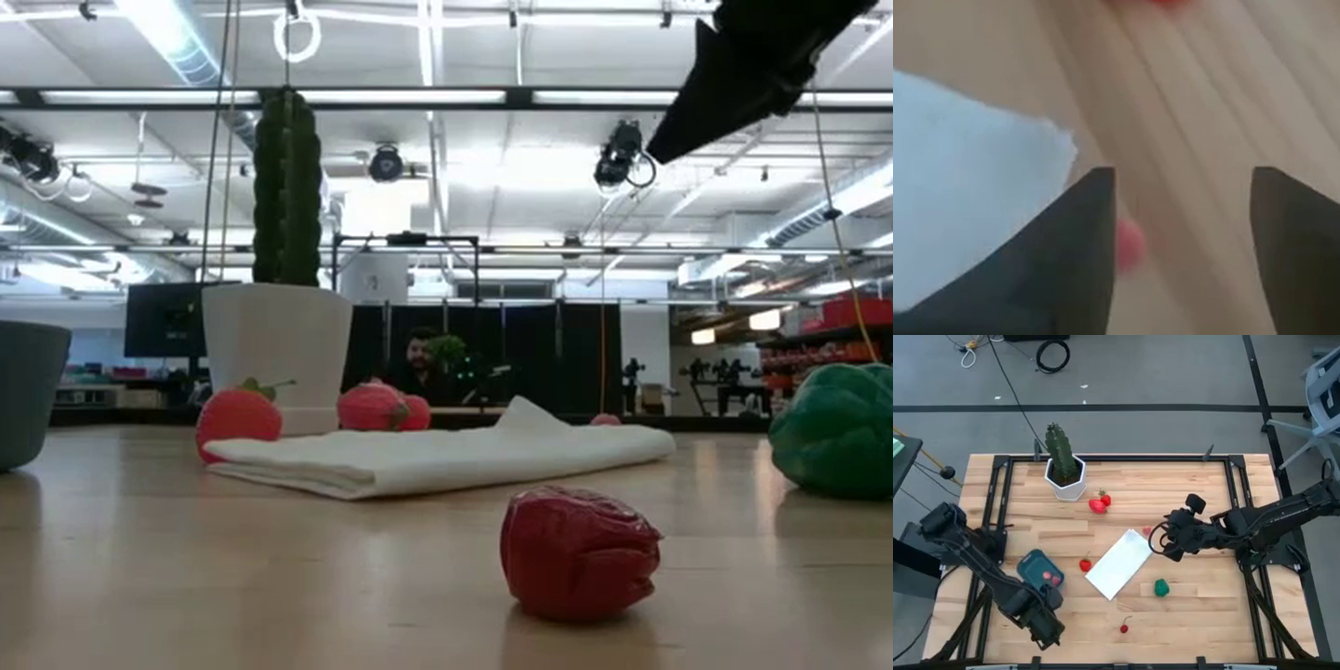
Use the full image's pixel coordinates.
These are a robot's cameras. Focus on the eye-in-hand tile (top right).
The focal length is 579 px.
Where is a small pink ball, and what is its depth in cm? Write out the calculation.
Position in the image: (1129, 238)
Edge pixels: (1130, 218), (1130, 270)
Apparent span = 270 − 218 = 52 px
Real span ≈ 2.6 cm
Depth = focal length × real span ÷ apparent span = 579 × 2.6 ÷ 52 = 29.0 cm
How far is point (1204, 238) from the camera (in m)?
0.315
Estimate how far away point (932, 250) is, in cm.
27.1
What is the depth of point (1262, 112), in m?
0.366
